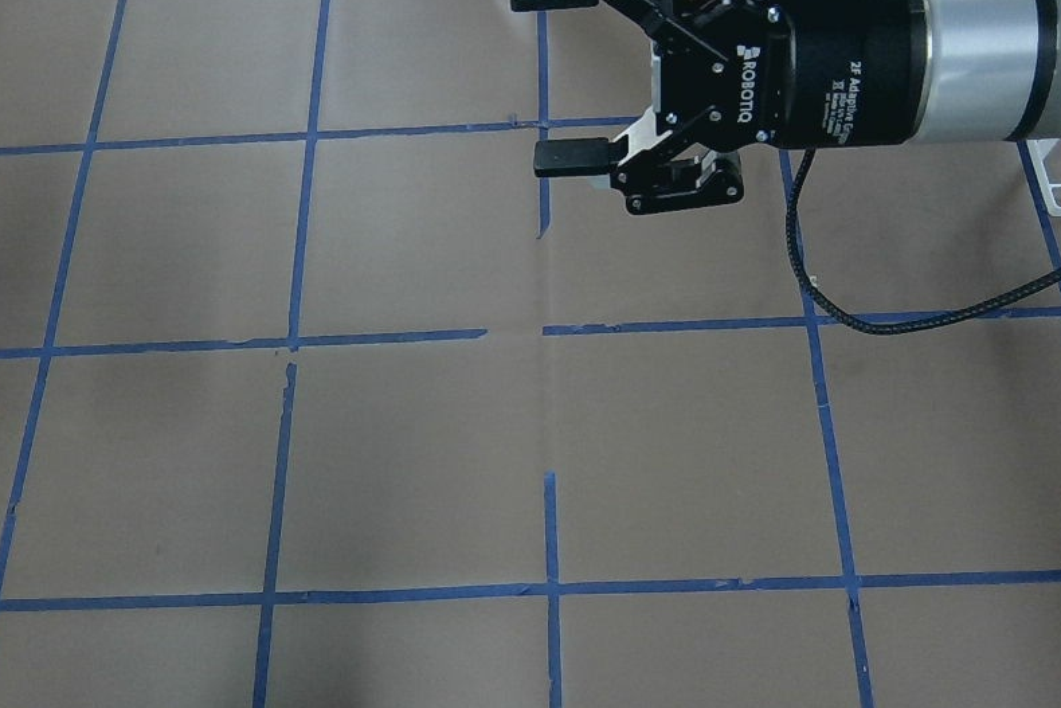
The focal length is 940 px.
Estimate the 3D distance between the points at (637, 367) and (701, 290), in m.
0.103
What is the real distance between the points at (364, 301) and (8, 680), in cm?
44.0
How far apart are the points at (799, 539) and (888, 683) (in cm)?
12.8
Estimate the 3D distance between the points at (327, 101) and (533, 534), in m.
0.520
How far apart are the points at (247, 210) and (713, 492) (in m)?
0.539
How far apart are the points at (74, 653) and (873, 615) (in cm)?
66.2
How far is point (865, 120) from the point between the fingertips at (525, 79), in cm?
15.3
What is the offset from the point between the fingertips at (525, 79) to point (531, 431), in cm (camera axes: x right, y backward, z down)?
0.4, -40.5, 20.2
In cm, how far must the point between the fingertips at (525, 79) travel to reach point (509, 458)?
45.5
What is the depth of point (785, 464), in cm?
82.0
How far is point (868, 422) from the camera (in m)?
0.832
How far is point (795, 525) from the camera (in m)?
0.797
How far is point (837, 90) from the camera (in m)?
0.394
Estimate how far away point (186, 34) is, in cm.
106.2
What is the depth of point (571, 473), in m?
0.828
